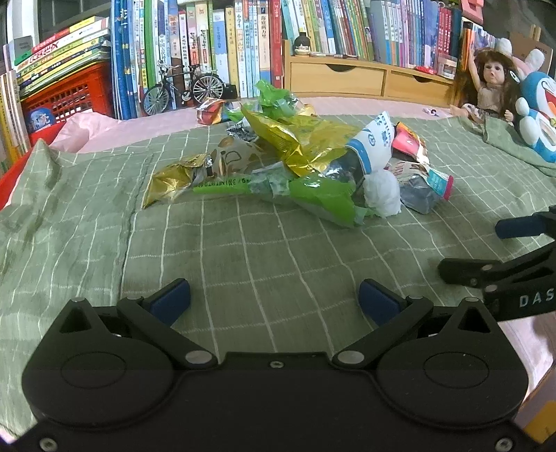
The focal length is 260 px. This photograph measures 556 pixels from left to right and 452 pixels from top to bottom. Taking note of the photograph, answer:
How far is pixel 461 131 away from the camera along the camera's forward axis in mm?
405

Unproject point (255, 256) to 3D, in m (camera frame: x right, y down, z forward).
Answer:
(-0.013, 0.025, 0.177)

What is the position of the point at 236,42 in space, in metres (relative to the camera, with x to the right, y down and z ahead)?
(-0.079, -0.367, 0.451)

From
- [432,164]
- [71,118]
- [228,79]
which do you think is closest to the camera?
[432,164]

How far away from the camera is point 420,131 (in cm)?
37.5

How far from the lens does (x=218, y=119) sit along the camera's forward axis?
1.209 ft

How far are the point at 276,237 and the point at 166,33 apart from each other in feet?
1.559

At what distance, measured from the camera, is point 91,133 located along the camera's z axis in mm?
389

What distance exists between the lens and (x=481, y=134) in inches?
15.68

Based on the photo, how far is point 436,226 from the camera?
20.1cm

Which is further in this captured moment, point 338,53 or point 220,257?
point 338,53

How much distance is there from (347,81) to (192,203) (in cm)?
47.9

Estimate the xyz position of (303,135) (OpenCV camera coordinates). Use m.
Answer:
(0.026, -0.075, 0.228)

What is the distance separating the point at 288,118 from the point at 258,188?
0.295 ft

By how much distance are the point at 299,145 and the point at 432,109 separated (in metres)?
0.506

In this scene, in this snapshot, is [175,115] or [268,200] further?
[175,115]

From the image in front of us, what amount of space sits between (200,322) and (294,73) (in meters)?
0.513

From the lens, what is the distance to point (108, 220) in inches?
7.90

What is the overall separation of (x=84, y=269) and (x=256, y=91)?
49.9 centimetres

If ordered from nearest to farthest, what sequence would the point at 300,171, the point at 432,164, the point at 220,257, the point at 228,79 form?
1. the point at 220,257
2. the point at 300,171
3. the point at 432,164
4. the point at 228,79

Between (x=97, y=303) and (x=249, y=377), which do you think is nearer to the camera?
(x=249, y=377)

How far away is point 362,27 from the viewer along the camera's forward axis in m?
0.485

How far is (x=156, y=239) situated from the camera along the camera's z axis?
0.617 ft
